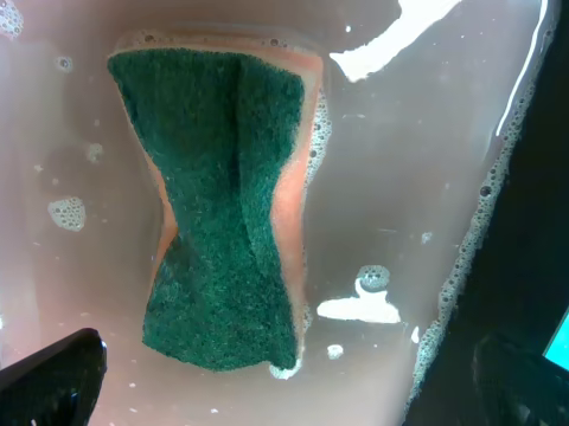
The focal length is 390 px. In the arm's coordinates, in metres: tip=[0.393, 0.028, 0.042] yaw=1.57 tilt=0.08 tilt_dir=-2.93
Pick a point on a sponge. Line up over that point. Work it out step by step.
Sponge: at (219, 94)
Going straight down, the gripper lands at: (289, 270)
Gap right in the image ~ -0.016 m
Gap up in the image ~ 0.059 m
Image right, in the arm's axes = (cos(yaw), sin(yaw)) = (cos(1.57), sin(1.57)) = (0.001, 1.000)
Image up, in the arm's axes = (-sin(yaw), cos(yaw)) = (-1.000, 0.001)
Move = gap right * image right + gap up * image up = -0.016 * (0.001, 1.000) + 0.059 * (-1.000, 0.001) = (-0.059, -0.016) m
New position = tip + move = (0.393, 0.028) + (-0.059, -0.016) = (0.334, 0.012) m
Distance to move = sqrt((-0.059)**2 + (-0.016)**2) = 0.061 m
Lined up before moving (within 0.02 m)? 0.061 >= 0.02, so no
